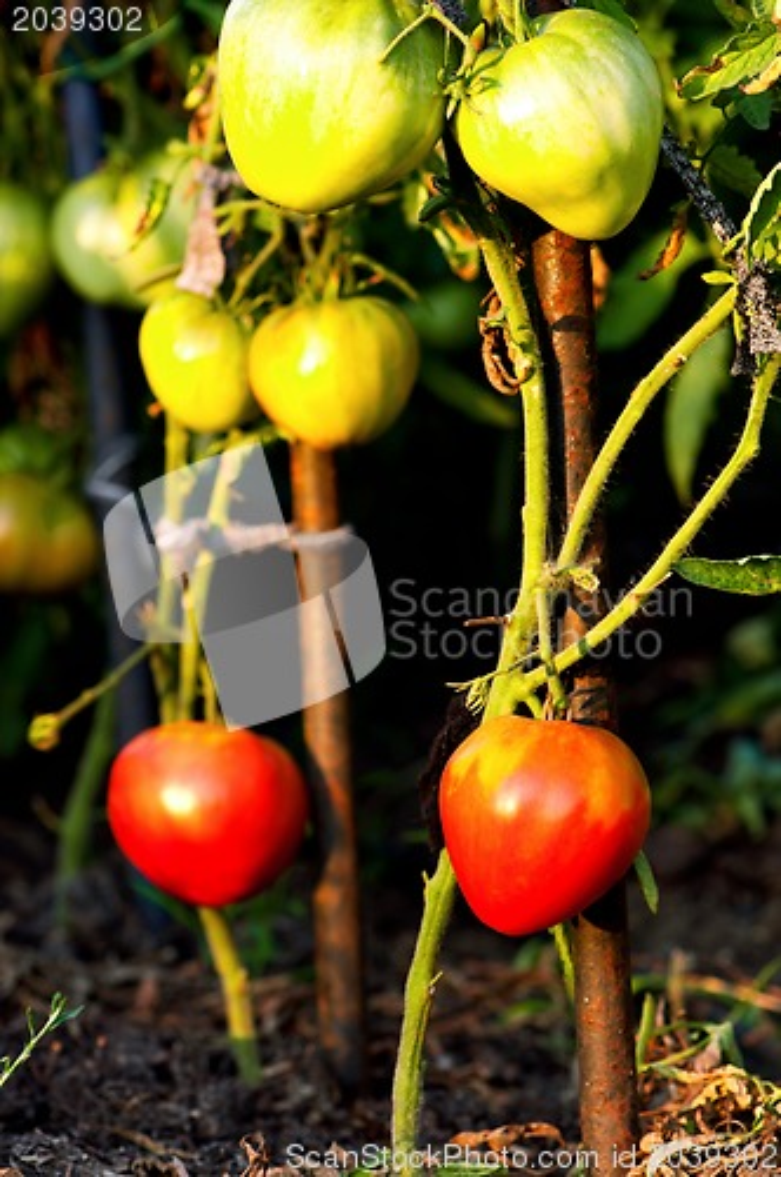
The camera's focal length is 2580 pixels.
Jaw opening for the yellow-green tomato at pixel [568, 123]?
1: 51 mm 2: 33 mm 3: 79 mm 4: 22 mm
3
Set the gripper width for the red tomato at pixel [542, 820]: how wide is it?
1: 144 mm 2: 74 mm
2
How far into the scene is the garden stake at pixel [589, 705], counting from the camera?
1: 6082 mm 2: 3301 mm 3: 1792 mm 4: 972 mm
4
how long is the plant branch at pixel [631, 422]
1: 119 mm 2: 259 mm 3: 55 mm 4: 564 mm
1
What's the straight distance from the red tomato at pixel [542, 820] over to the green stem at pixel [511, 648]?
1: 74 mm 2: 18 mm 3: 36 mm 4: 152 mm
1
